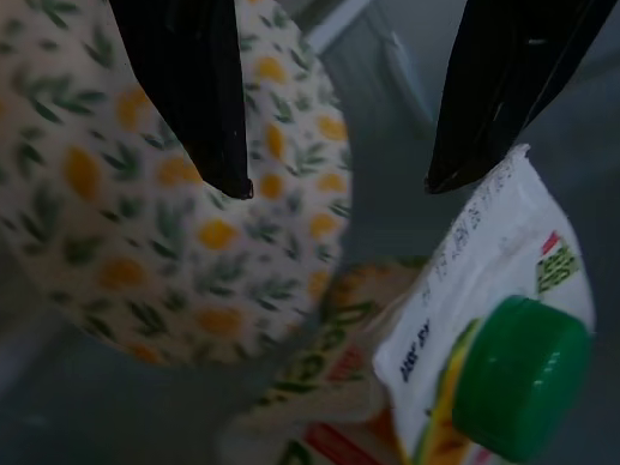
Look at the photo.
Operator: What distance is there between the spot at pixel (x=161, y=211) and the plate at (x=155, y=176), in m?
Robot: 0.013
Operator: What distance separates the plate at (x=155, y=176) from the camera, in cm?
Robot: 15.7
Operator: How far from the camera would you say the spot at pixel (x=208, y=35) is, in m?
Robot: 0.069
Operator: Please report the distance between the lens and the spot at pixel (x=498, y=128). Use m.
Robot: 0.083
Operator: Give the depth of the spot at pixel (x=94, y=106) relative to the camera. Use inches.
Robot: 5.8
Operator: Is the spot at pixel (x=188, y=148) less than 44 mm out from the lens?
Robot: no
